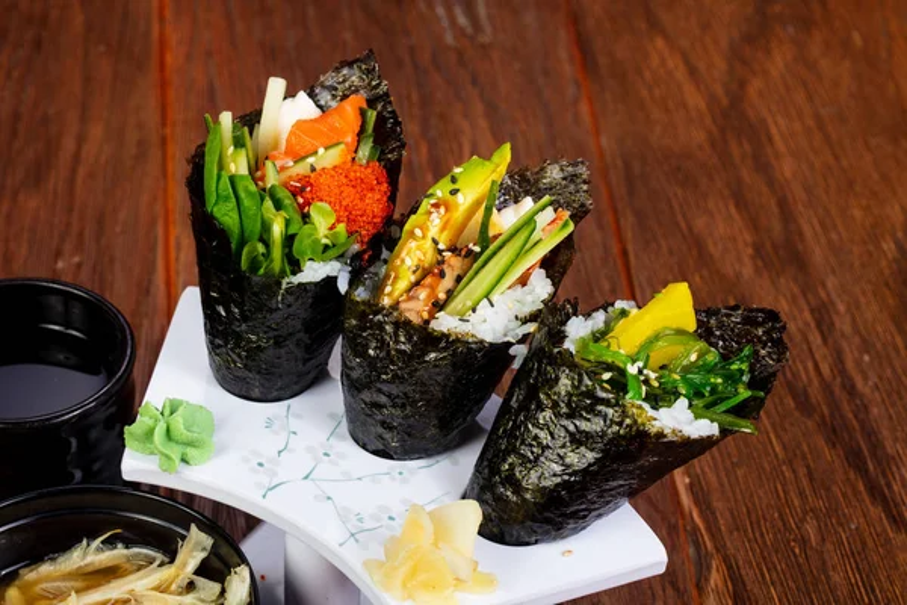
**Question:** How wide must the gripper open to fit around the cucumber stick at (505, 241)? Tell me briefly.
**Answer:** 0.3 inches

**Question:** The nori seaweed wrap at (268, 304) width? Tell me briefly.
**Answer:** About 2.1 inches across.

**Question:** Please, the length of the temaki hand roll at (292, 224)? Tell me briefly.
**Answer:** 4.3 inches.

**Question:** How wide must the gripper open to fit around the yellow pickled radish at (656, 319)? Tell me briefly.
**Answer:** The yellow pickled radish at (656, 319): about 0.7 inches.

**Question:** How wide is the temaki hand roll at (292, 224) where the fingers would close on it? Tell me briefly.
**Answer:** Something like 2.4 inches.

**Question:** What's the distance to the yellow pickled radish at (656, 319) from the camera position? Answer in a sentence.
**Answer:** It's 22.3 inches away.

